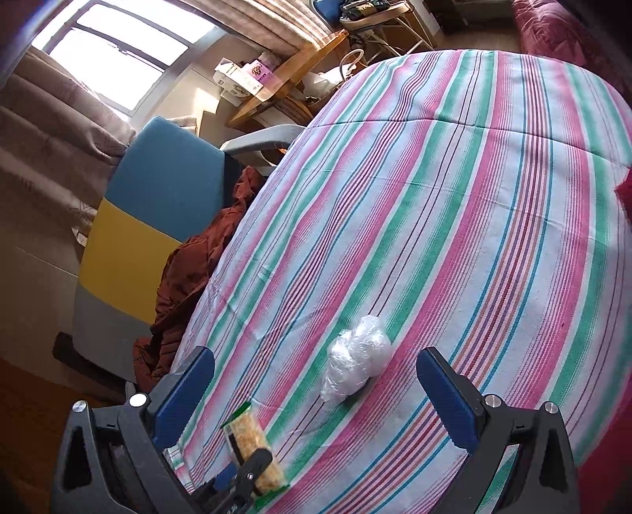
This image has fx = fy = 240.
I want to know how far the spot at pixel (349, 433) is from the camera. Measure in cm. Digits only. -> 16.3
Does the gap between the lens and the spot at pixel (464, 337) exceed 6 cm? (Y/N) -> Y.
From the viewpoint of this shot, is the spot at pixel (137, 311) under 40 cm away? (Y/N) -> N.
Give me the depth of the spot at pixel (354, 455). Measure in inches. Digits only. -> 6.0
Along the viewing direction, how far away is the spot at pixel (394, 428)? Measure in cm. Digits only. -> 14.3
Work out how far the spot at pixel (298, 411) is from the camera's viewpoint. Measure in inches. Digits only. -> 8.0
